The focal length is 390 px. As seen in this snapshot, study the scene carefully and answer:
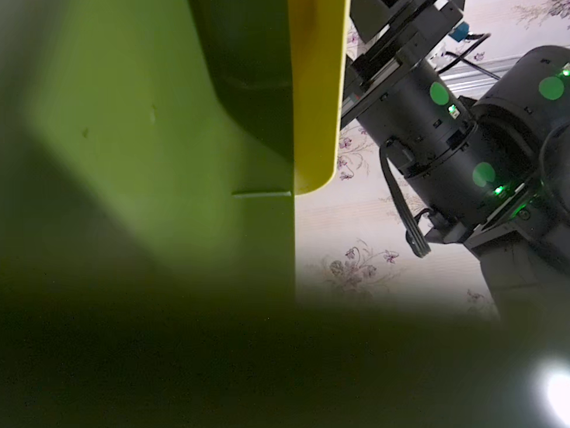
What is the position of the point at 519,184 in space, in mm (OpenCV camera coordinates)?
(151, -18, 277)

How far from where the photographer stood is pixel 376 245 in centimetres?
72.4

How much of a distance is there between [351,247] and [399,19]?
1.663ft

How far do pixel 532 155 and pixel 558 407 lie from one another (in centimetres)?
14.6

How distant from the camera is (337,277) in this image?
70.8 centimetres

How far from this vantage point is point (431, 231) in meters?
0.301

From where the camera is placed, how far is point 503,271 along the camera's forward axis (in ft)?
0.895

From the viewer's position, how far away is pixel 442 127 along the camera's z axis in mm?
273

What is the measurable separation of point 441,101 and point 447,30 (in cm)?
4.0

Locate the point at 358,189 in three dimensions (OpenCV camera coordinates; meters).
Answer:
(0.133, -0.041, 0.757)

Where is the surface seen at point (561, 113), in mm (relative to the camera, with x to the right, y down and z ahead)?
(174, -60, 275)

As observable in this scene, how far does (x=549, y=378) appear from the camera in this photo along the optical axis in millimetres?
253

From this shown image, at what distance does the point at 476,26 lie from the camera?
2.331ft

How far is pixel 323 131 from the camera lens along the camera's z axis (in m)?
0.199

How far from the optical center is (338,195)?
753 millimetres
